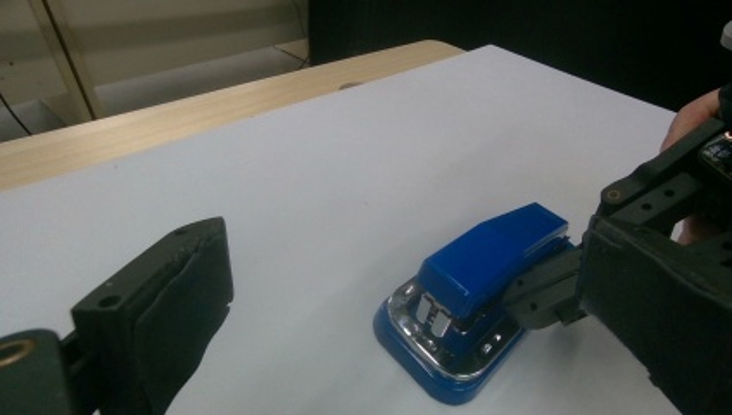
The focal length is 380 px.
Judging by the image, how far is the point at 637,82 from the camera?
68.7 cm

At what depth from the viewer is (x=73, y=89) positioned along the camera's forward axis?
1.132m

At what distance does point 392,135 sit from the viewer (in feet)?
1.069

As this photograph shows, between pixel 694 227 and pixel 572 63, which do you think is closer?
pixel 694 227

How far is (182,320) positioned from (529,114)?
1.296 feet

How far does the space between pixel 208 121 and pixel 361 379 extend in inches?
11.01

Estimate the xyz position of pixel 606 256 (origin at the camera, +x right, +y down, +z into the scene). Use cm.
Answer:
(5.2, 1.1, 8.0)

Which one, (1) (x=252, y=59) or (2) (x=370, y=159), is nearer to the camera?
(2) (x=370, y=159)

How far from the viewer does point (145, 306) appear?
2.39 inches

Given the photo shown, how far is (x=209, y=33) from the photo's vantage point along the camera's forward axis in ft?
4.484

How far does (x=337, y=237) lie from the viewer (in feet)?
0.753

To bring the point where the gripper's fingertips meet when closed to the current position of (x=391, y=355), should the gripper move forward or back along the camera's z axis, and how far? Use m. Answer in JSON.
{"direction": "forward", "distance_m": 0.063}

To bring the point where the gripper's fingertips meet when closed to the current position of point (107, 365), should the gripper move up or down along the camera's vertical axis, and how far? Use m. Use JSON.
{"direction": "down", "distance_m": 0.017}

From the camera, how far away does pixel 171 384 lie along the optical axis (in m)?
0.066

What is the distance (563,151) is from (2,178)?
1.450 feet

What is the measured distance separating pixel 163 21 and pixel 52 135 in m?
1.161

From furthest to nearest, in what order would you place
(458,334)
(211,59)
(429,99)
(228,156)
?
(211,59) > (429,99) > (228,156) > (458,334)

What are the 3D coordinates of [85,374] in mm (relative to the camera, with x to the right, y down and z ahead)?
(-42, 25, 55)

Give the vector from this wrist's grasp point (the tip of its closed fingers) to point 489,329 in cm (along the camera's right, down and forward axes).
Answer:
(4.7, 4.9, 5.9)

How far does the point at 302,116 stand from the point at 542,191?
0.685 ft

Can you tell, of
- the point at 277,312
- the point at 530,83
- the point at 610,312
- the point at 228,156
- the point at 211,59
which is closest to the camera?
the point at 610,312

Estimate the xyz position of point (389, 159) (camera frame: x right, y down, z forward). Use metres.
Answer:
(0.018, -0.038, 0.298)

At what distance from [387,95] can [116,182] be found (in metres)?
0.252

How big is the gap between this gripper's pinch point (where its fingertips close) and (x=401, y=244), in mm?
119

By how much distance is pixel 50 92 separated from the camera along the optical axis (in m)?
1.098

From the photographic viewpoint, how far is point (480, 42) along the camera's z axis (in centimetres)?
91.5

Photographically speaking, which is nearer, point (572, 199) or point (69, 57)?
point (572, 199)
